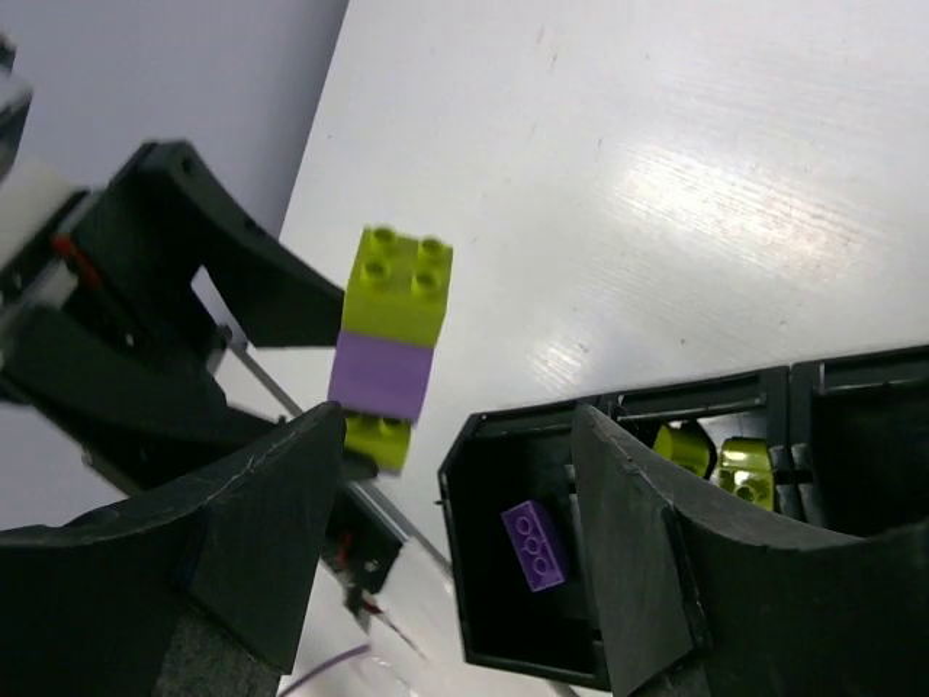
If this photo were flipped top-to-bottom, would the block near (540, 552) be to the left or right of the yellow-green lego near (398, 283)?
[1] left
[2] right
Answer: 2
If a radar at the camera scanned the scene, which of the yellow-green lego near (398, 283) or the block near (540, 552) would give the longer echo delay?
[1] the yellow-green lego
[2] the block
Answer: 2
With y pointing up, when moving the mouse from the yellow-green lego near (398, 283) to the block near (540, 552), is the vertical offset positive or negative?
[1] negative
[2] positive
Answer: 1
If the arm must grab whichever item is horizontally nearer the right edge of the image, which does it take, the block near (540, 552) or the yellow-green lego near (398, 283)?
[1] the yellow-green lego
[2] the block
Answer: 2
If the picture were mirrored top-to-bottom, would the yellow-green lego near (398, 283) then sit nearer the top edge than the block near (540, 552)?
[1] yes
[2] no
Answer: 2
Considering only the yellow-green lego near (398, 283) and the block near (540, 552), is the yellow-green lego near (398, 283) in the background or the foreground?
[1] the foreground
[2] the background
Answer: 1
